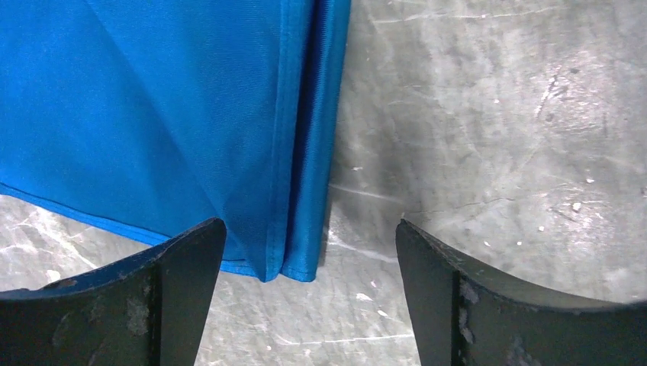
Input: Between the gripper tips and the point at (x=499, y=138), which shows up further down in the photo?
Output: the gripper tips
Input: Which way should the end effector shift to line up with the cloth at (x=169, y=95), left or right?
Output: left
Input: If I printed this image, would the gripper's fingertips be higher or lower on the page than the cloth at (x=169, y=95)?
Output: lower
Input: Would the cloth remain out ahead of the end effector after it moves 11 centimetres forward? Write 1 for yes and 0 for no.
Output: 0
